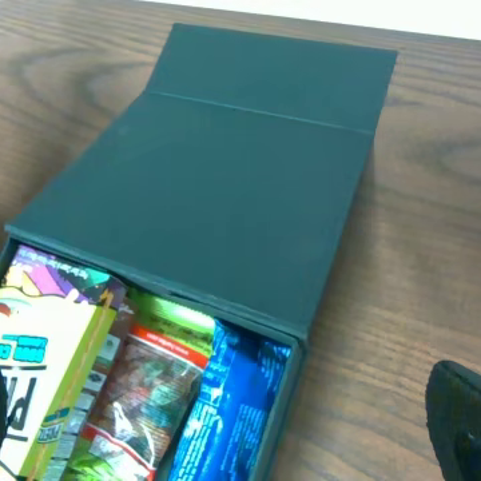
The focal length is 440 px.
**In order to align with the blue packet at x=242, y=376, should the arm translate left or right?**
Right

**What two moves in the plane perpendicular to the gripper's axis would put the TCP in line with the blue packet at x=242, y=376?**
19mm right, 113mm down

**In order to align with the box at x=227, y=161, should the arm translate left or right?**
Right

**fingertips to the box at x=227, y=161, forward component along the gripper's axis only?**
238mm

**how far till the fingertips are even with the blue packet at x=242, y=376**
131mm

